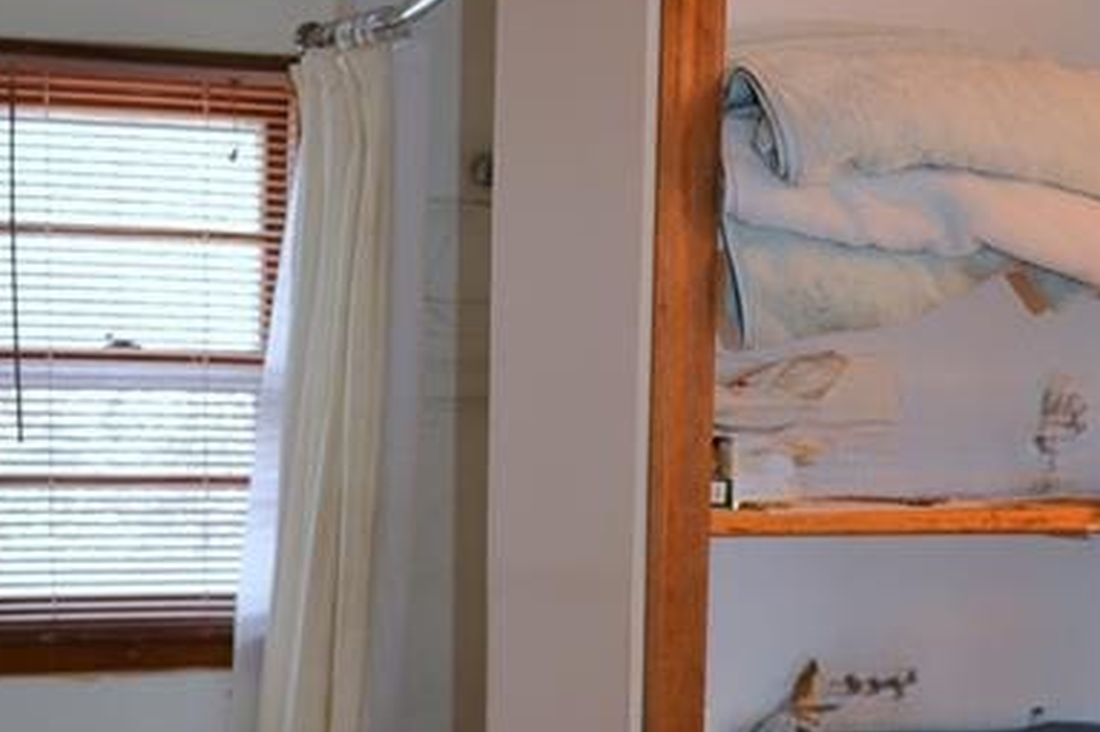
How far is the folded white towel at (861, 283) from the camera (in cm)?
162.1
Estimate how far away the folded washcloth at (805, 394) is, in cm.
185.7
